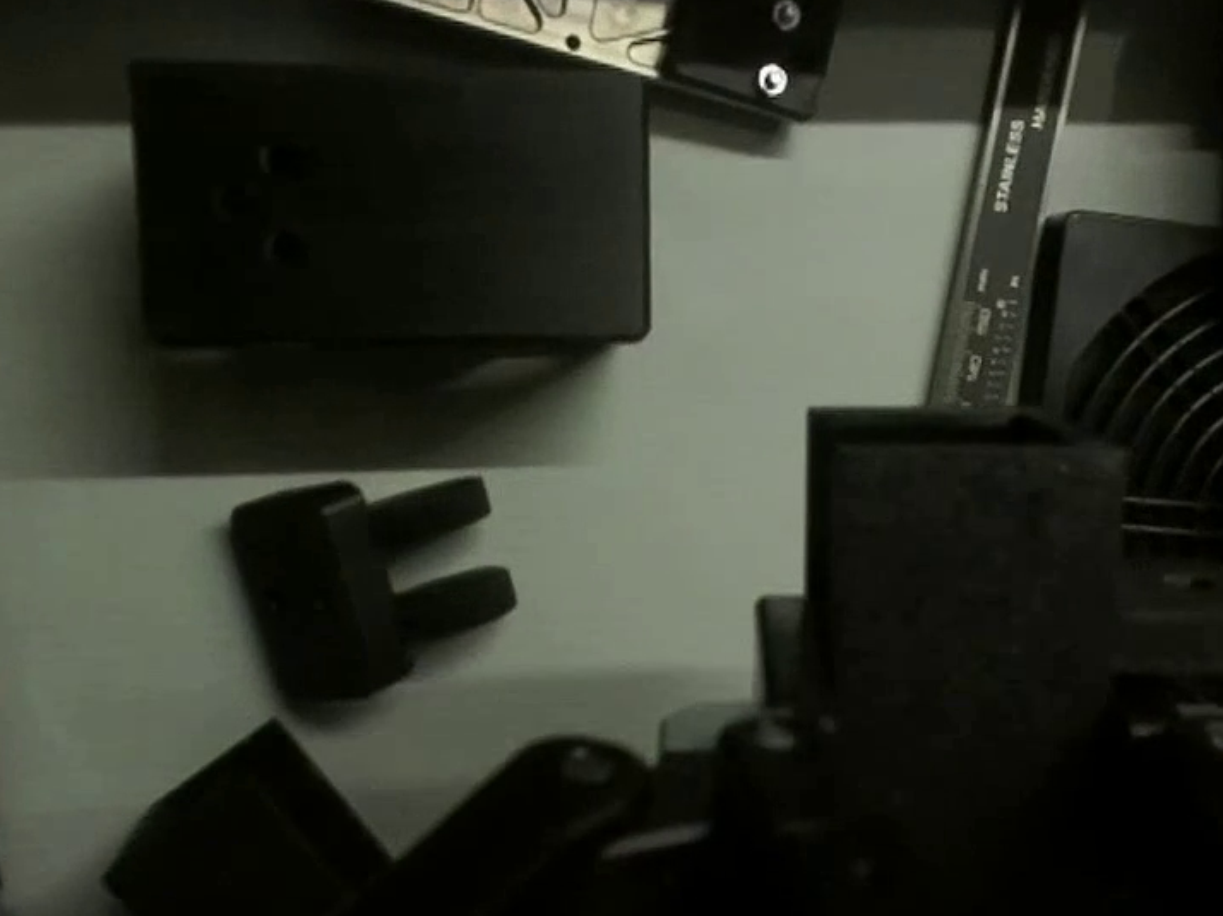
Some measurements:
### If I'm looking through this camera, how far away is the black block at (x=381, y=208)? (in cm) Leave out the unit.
21.0

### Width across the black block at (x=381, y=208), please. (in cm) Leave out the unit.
4.4

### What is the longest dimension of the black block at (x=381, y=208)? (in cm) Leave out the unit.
8.3

